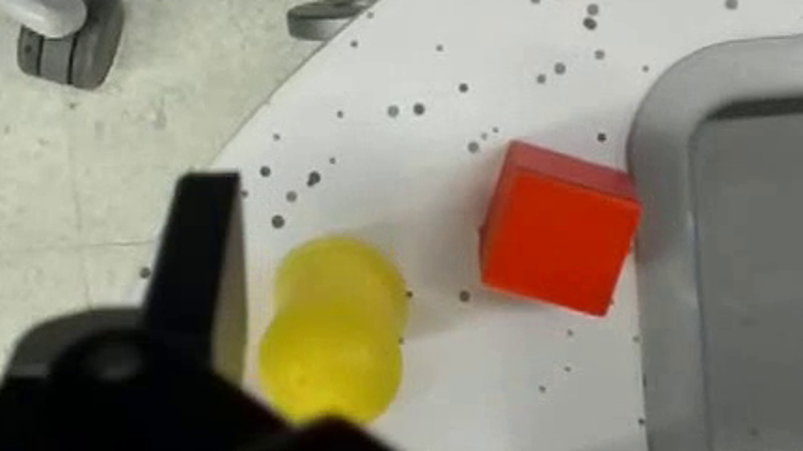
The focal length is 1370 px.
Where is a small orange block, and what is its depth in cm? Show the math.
Location: (559, 226)
Edge pixels: (538, 299), (578, 159)
Apparent size = sqrt((578 - 538)**2 + (299 - 159)**2) = 146 px
Physical size ~ 3.3 cm
Distance from the camera = focal length * physical size / apparent size = 1370 * 3.3 / 146 = 31.0 cm
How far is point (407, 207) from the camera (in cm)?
35.1
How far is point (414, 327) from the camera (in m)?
0.35
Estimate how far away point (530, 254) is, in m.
0.31
